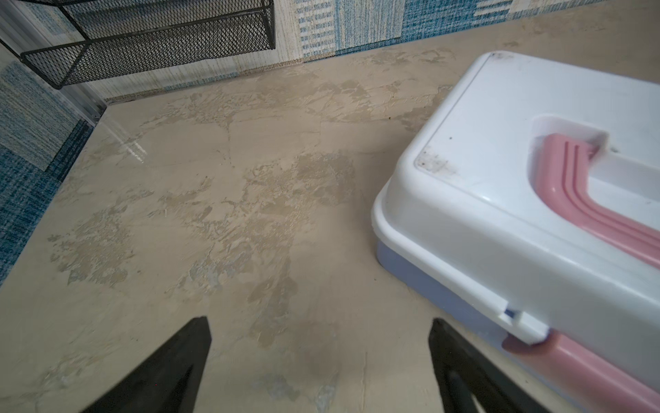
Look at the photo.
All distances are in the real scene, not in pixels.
The distance separating the spot at pixel (585,325) and the spot at pixel (416,254) is roughly 7.2 centimeters.
The difference in camera distance, the spot at pixel (154,189) minus the spot at pixel (416,254), is 16.7 centimeters.
The photo places the spot at pixel (222,271) at a depth of 24.1 centimeters.
The photo places the spot at pixel (388,121) at a depth of 32.4 centimeters.
In this image, the depth of the spot at pixel (83,257) is roughly 27.1 centimeters.
The estimated depth of the spot at pixel (83,132) from the camera is 46.6 centimeters.
